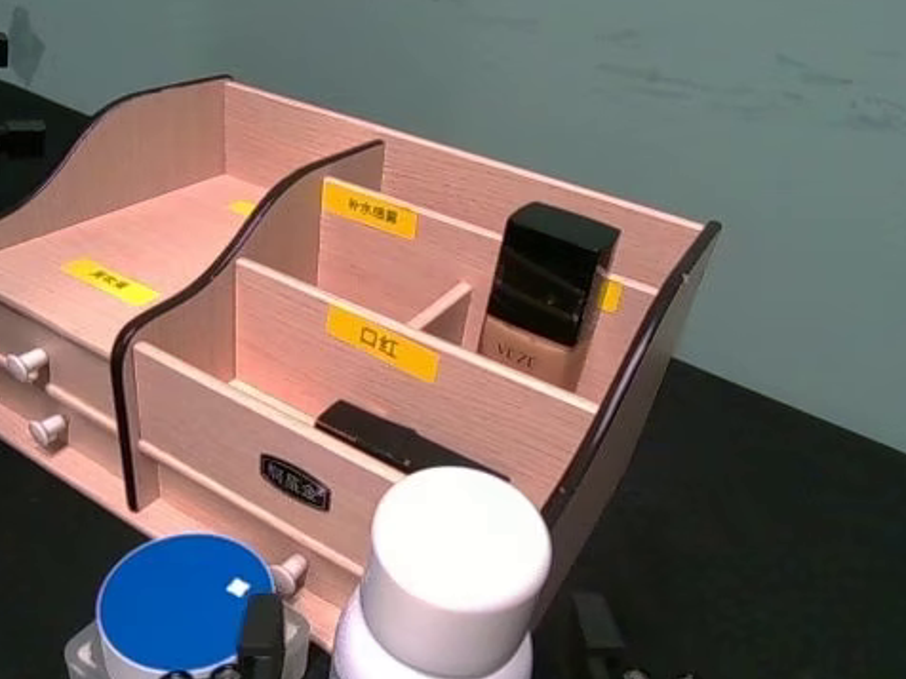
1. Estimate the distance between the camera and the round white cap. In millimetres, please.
134 mm
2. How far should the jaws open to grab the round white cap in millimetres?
30 mm
